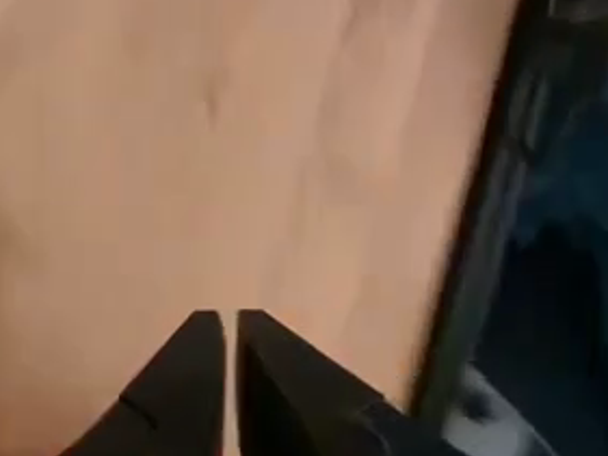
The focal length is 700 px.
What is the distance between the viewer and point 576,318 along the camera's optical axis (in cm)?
41.8

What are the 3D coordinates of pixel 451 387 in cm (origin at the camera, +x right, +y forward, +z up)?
(7.1, 37.2, -8.0)

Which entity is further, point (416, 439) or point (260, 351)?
point (260, 351)

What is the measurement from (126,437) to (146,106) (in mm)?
237

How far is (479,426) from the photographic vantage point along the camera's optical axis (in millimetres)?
384

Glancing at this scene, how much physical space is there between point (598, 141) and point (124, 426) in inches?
14.94

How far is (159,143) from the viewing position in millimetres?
289

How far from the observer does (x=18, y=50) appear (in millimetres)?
257

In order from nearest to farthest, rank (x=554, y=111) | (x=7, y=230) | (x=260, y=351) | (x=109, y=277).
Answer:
(x=260, y=351) → (x=7, y=230) → (x=109, y=277) → (x=554, y=111)

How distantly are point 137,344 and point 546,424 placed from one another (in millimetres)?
239

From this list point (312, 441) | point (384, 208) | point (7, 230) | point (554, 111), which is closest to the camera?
point (312, 441)

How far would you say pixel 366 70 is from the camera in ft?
1.123

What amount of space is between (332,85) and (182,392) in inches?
10.69

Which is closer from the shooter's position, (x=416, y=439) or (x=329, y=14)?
(x=416, y=439)

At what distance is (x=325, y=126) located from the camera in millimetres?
331

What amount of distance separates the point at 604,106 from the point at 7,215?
30.6 centimetres

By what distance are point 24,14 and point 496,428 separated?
0.309 meters

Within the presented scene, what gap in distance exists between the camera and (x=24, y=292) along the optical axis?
261mm

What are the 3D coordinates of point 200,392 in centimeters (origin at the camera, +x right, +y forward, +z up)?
(-1.1, 7.6, -1.8)

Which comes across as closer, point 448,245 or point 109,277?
point 109,277

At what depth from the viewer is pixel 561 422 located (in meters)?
0.416

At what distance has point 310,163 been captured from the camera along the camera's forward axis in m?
0.328

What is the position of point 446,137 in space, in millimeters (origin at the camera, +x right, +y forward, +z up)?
(68, 369, 45)
